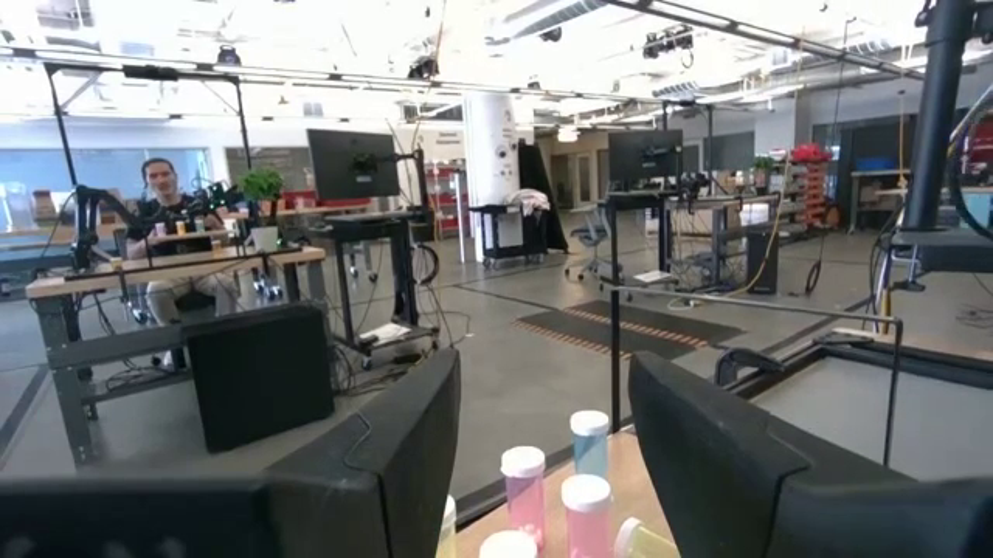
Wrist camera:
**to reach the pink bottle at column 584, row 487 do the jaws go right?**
Yep.

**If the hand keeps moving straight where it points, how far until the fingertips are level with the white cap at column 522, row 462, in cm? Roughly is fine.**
16 cm.

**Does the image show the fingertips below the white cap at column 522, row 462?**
Nope.

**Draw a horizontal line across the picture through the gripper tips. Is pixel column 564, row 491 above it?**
Nope.

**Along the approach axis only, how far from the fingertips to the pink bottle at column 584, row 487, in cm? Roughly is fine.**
12 cm.

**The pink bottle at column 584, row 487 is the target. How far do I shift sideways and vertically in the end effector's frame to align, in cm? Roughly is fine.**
3 cm right, 14 cm down.

